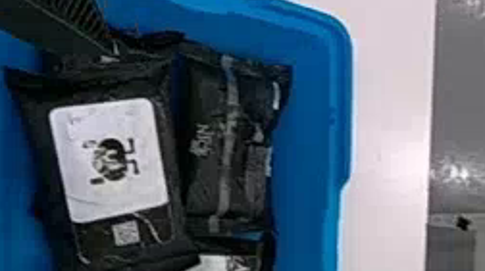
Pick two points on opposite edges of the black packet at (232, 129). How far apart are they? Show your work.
True size ≈ 13.3 cm
Endpoints: (228, 233), (236, 58)
Size in pixels = sqrt((236 - 228)^2 + (233 - 58)^2) = 175 px
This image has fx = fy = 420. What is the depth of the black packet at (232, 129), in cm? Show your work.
Distance = focal length * true size / size in pixels = 420 * 13.3 / 175 = 31.9 cm
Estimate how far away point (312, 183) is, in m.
0.319
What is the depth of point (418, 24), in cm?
45.0
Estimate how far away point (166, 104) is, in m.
0.267
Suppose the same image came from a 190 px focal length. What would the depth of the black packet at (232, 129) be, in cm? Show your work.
Distance = focal length * true size / size in pixels = 190 * 13.3 / 175 = 14.4 cm
